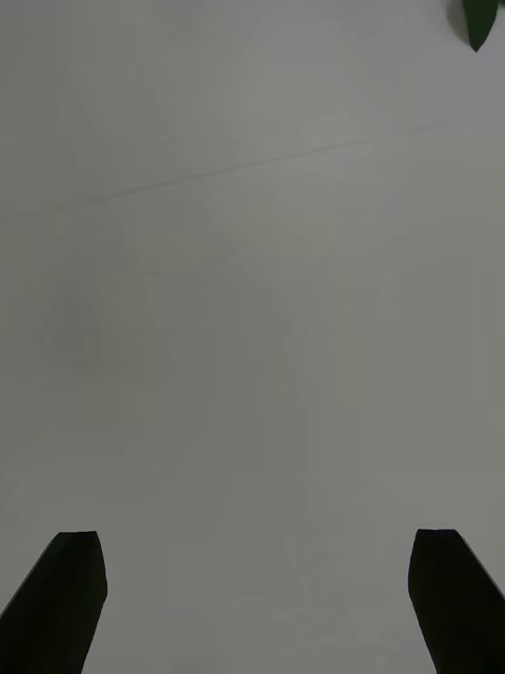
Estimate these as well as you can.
the depth at pixel column 485, row 305 (inches)?
Answer: About 12.5 inches
the depth at pixel column 305, row 357 (inches)?
Answer: About 11.8 inches
the depth at pixel column 464, row 105 (inches)?
Answer: About 14.1 inches
the depth at pixel column 248, row 290 (inches)?
Answer: About 12.2 inches
